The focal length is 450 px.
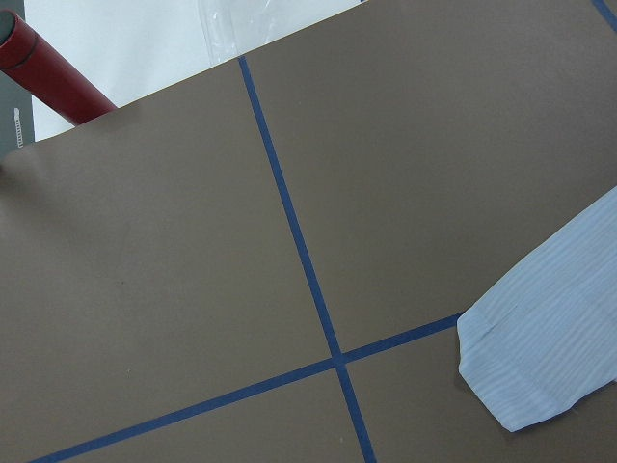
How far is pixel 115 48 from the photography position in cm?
78.1

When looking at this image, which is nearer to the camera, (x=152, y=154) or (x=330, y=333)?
(x=330, y=333)

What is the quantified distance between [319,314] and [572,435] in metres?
0.242

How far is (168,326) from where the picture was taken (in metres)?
0.488

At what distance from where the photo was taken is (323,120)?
524 mm

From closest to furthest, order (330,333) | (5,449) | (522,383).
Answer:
1. (522,383)
2. (330,333)
3. (5,449)

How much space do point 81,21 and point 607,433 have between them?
979mm

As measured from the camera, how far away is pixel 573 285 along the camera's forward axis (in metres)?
0.409

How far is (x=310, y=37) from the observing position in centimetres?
56.6

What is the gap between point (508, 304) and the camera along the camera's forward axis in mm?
416

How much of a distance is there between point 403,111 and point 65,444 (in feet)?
1.687

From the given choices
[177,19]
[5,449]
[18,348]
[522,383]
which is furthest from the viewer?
[177,19]

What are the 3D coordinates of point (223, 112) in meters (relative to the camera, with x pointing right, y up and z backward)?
(-0.107, 0.152, -0.561)

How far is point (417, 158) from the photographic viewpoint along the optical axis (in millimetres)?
483

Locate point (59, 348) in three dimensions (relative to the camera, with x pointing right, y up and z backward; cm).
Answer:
(-28.4, -13.1, -51.0)

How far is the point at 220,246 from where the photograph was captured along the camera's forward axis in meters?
0.504

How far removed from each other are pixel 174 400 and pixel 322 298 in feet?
0.609

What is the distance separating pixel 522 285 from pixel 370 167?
193 millimetres

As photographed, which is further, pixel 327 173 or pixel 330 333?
pixel 327 173

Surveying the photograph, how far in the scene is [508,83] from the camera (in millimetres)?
486

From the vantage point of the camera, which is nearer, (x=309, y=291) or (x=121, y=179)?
(x=309, y=291)

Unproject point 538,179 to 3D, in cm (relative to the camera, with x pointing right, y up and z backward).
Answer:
(22.9, 5.4, -44.7)

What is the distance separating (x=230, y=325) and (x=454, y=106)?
33.9 centimetres
